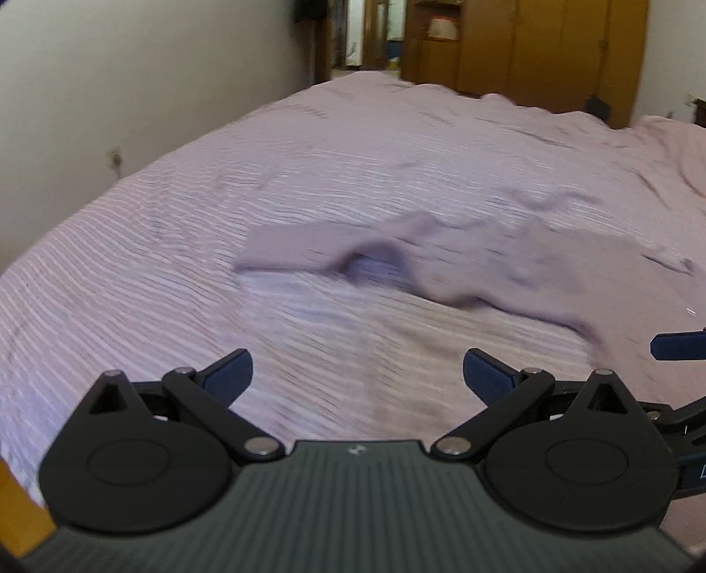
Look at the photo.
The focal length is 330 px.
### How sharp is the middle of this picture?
It looks soft and blurry, as if smeared by motion.

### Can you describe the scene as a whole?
A robot gripper with dark, blue-tipped fingers is held over a wide bed covered in rumpled, pale pinkish fabric. Pale walls and brown wooden furniture can be seen beyond the bed.

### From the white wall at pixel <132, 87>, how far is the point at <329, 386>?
Estimated: 72.0 inches.

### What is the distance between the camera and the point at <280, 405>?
Maybe 8.0 inches.

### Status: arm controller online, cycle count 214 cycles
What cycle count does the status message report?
214 cycles

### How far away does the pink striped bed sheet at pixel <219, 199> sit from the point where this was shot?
15.4 inches.

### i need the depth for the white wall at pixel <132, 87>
It's about 46.7 inches away.

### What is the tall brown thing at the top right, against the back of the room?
A wooden cabinet or wardrobe

